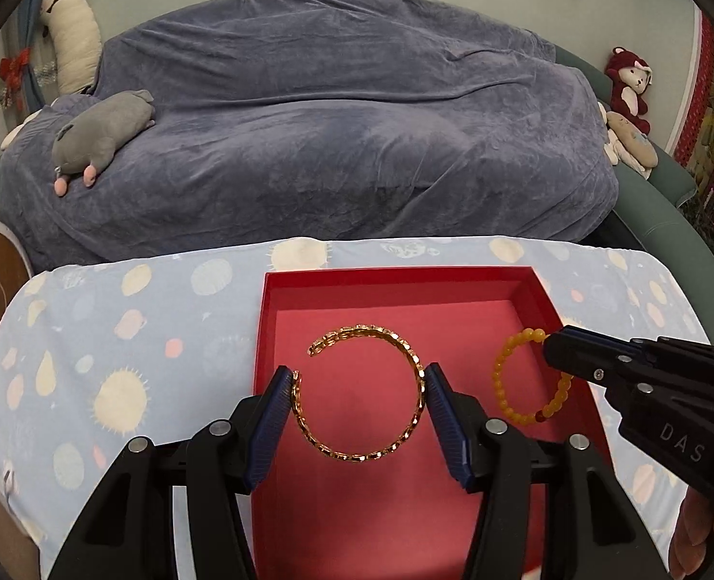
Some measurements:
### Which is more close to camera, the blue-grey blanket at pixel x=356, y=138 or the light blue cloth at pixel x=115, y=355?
I'd say the light blue cloth.

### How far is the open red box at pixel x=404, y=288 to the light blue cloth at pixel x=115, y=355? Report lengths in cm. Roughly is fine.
Around 28 cm.

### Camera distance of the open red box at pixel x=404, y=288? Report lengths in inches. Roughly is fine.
That's 10 in.

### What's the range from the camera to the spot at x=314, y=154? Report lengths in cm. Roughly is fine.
About 62 cm from the camera.

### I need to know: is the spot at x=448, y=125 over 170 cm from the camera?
Nope.

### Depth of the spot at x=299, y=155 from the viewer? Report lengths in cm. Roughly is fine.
About 62 cm.

